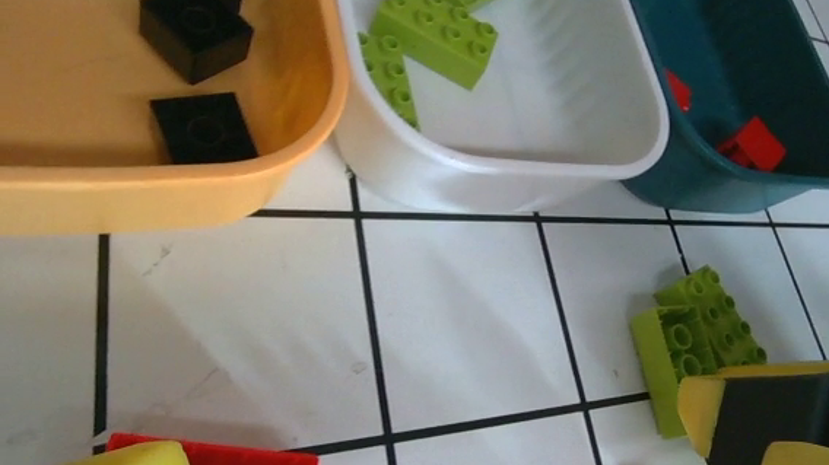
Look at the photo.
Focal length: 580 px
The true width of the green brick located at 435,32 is 36 mm.
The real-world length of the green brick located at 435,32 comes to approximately 62 mm.
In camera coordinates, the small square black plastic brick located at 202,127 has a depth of 220 mm.
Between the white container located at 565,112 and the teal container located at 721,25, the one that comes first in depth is the white container.
